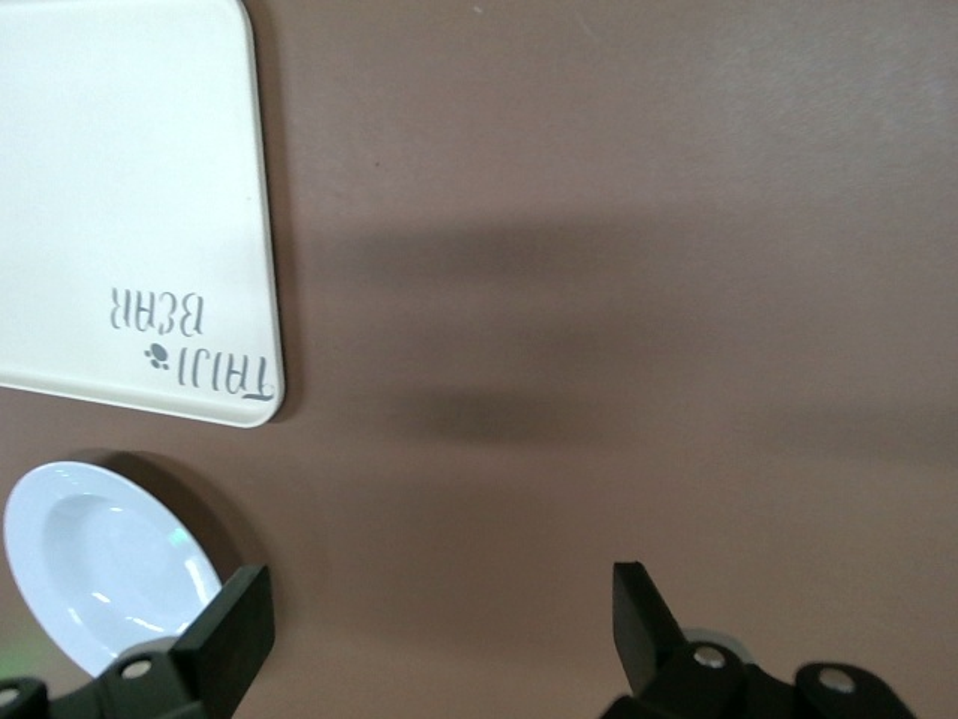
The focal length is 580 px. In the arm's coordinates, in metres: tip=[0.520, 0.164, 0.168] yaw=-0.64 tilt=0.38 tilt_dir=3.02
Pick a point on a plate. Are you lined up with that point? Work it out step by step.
Plate: at (114, 577)
Spot straight below the gripper: (562, 382)
Offset right in the image ~ -0.368 m
Offset up in the image ~ -0.206 m
Image right, in the arm's axes = (cos(yaw), sin(yaw)) = (cos(-0.64), sin(-0.64)) = (0.802, -0.597)
Image up, in the arm's axes = (-sin(yaw), cos(yaw)) = (0.597, 0.802)
Move = offset right * image right + offset up * image up = -0.368 * (0.802, -0.597) + (-0.206) * (0.597, 0.802) = (-0.418, 0.054) m
New position = tip + move = (0.520, 0.164) + (-0.418, 0.054) = (0.102, 0.218) m
Distance to move = sqrt((-0.418)**2 + 0.054**2) = 0.421 m
Lined up (within 0.02 m)? 0.421 >= 0.02, so no
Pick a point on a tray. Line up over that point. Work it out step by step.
Tray: at (138, 288)
Spot straight below the gripper: (562, 382)
Offset right in the image ~ -0.289 m
Offset up in the image ~ 0.039 m
Image right, in the arm's axes = (cos(yaw), sin(yaw)) = (cos(-0.64), sin(-0.64)) = (0.802, -0.597)
Image up, in the arm's axes = (-sin(yaw), cos(yaw)) = (0.597, 0.802)
Move = offset right * image right + offset up * image up = -0.289 * (0.802, -0.597) + 0.039 * (0.597, 0.802) = (-0.208, 0.204) m
New position = tip + move = (0.520, 0.164) + (-0.208, 0.204) = (0.312, 0.368) m
Distance to move = sqrt((-0.208)**2 + 0.204**2) = 0.291 m
Already lined up (within 0.02 m)? 0.291 >= 0.02, so no
